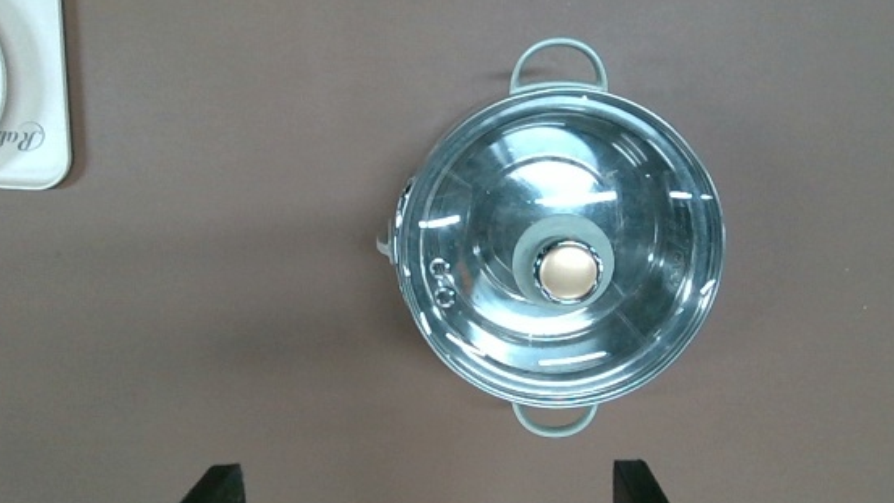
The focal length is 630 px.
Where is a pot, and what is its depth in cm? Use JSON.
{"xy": [561, 261], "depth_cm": 40.9}
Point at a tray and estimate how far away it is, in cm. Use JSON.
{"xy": [21, 99], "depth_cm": 57.2}
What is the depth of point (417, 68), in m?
0.563
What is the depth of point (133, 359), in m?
0.616
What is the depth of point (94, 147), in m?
0.582
